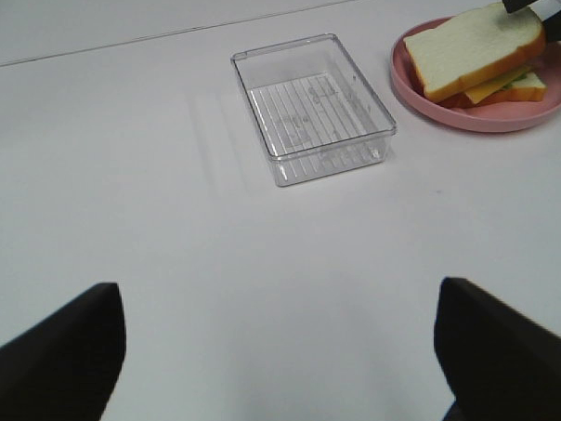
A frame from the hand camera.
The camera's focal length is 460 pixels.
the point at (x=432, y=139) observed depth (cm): 51
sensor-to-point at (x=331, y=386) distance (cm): 35
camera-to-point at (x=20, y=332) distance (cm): 39
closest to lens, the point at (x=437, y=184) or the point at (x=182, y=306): point at (x=182, y=306)
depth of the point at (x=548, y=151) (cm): 49
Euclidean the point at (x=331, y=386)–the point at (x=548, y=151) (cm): 34
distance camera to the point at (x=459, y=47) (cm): 52
